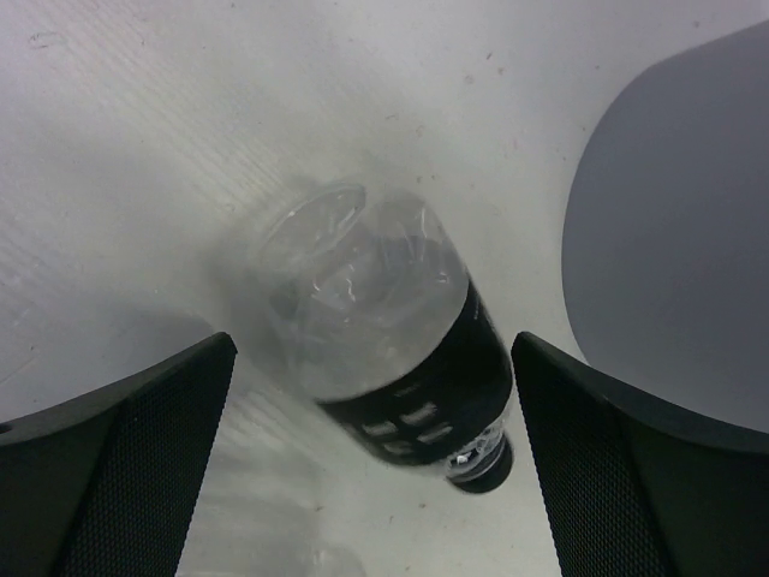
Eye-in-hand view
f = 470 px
[request] Determine how far the end effector tips are from the dark label located at <464, 375>. In centimeters, please. Round it. Digits only.
[reply] 3
